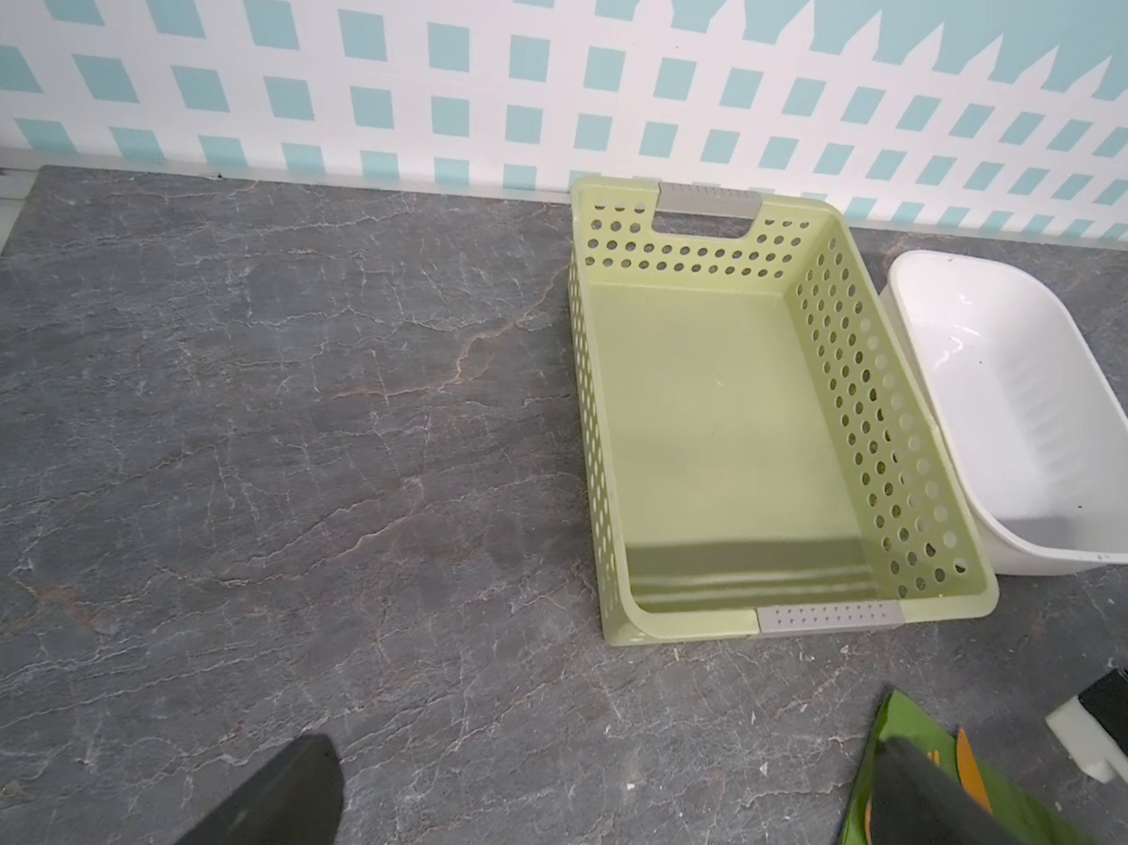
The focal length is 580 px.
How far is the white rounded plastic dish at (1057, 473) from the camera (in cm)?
43.8
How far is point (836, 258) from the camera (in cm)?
43.5
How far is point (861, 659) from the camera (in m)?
0.363
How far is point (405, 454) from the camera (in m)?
0.366
